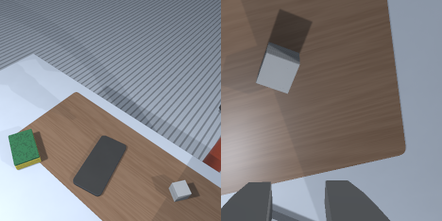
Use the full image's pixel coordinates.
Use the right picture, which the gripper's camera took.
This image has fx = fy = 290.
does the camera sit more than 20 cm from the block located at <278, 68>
yes
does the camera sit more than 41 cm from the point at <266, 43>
no
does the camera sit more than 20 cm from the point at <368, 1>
yes
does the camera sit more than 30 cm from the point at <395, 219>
yes
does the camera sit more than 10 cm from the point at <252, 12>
yes
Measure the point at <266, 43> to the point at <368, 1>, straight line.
Best guess: 10.5 cm.
